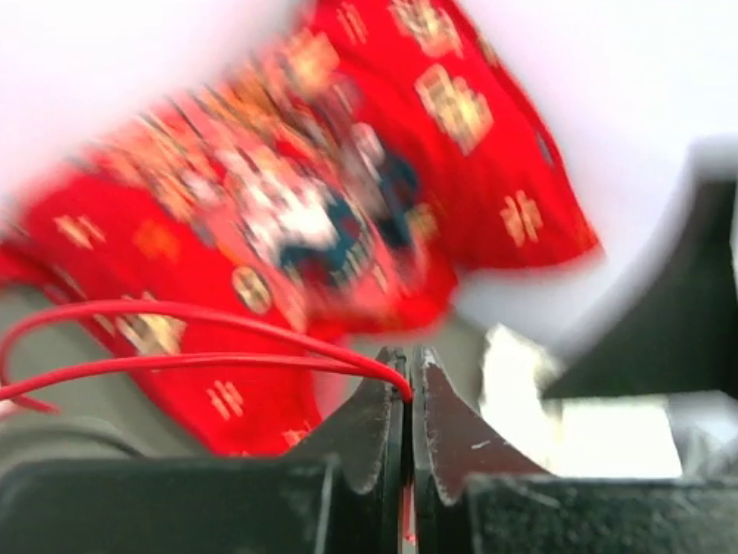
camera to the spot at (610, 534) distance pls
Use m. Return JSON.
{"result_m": 0.030}
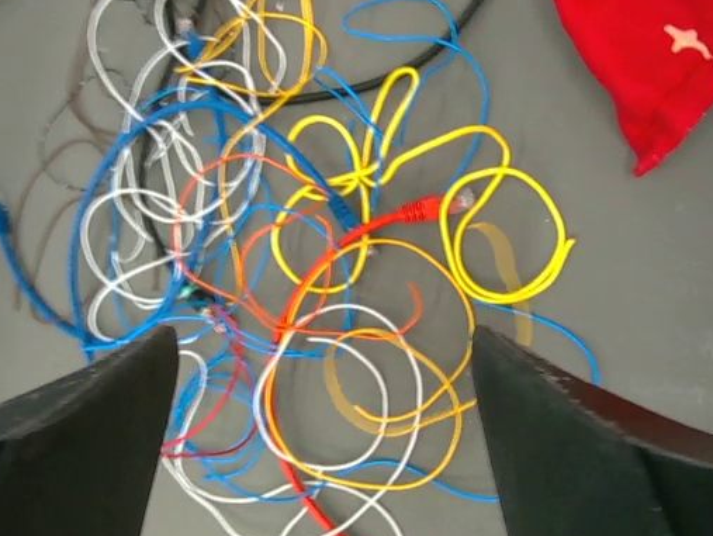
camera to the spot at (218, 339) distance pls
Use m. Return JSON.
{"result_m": 0.374}
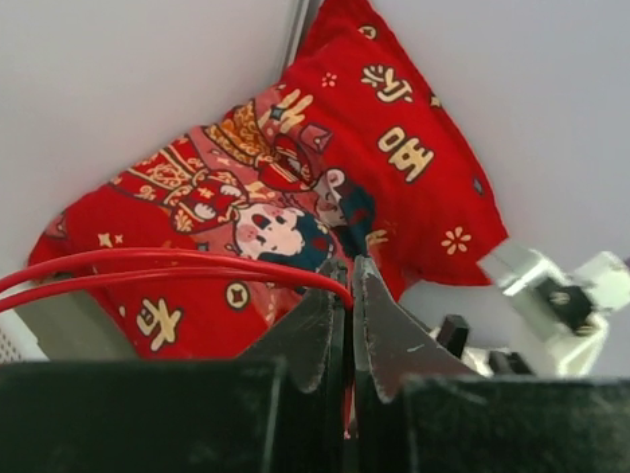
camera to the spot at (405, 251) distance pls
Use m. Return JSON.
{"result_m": 0.798}
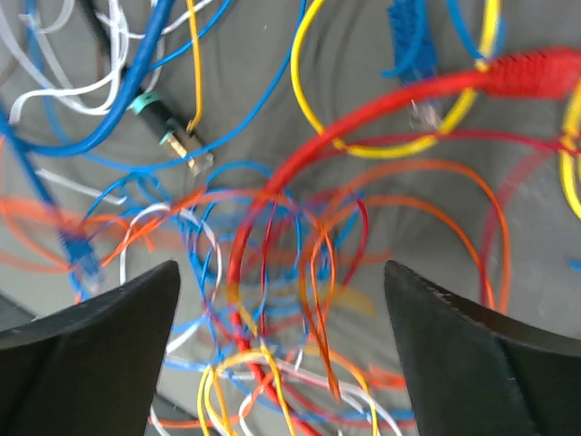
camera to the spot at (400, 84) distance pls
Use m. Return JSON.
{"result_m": 0.132}
